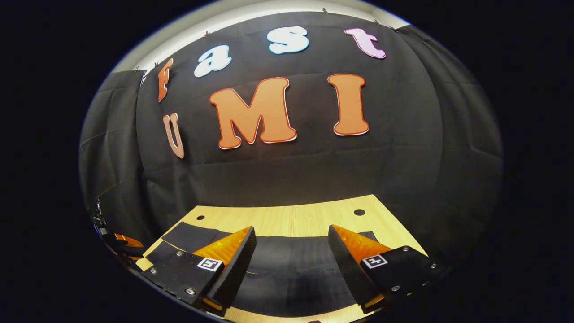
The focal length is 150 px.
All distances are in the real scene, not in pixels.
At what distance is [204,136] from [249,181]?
32.8cm

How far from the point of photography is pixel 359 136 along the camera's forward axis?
0.57 m

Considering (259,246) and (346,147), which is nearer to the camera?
(259,246)

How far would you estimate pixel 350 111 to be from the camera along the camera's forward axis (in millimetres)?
526

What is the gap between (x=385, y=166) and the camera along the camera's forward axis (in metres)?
0.63

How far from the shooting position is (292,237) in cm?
49.4

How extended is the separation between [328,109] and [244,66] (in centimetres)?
44.4

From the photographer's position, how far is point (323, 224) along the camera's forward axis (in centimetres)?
54.7

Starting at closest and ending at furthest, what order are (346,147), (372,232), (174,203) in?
(372,232) < (346,147) < (174,203)

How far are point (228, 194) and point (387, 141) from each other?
34.72 inches

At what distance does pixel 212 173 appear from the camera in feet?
2.18

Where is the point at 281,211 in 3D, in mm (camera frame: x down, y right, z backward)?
(265, -30, -689)

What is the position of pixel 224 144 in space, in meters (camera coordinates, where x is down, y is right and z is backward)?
(-0.105, -0.277, -0.583)

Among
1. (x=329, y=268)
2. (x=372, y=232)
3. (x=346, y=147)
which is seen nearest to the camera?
(x=329, y=268)

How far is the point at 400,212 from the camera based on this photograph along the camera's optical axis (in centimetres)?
64.1

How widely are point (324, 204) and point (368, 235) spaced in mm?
312

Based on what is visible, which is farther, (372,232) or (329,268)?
(372,232)

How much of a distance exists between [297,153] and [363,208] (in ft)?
1.45

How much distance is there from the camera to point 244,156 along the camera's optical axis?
60.5cm

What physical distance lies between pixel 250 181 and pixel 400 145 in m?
0.80

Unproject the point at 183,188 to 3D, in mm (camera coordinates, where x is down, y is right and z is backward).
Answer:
(174, -682, -748)

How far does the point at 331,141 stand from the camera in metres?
0.58
